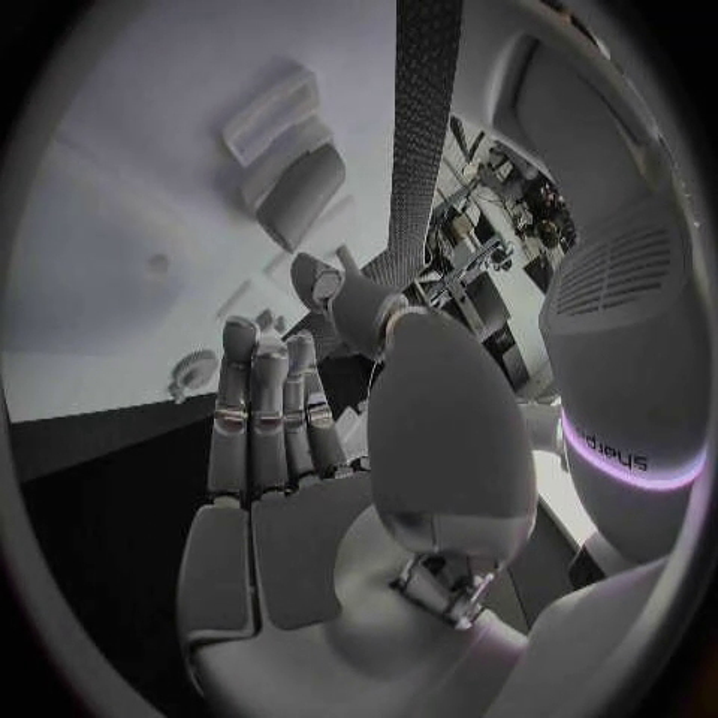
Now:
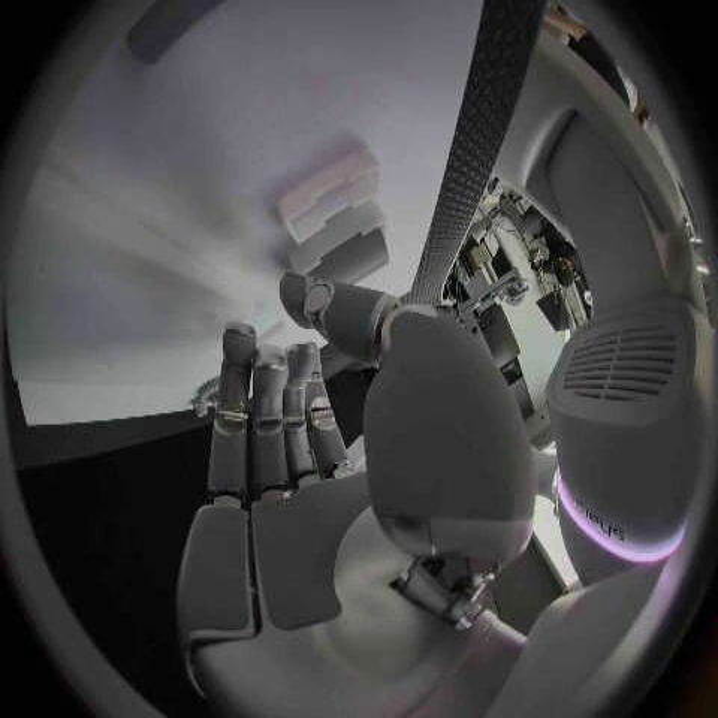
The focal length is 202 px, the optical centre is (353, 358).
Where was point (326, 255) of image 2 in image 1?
[277, 181]
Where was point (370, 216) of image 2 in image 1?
[316, 133]
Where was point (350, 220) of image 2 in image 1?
[297, 140]
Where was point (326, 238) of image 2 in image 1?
[277, 165]
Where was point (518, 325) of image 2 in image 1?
[507, 291]
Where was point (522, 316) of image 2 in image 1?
[510, 282]
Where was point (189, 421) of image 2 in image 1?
[173, 414]
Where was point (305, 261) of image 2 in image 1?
[256, 190]
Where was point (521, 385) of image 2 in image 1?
[514, 353]
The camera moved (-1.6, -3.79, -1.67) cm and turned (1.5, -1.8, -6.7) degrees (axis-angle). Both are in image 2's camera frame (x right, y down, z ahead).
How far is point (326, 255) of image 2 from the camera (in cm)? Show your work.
In image 1: (277, 181)
Lens distortion: too large to triangulate
Estimated depth ~ 12.5 cm
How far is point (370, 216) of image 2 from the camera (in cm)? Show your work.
In image 1: (316, 133)
Lens distortion: too large to triangulate
Estimated depth ~ 11.5 cm
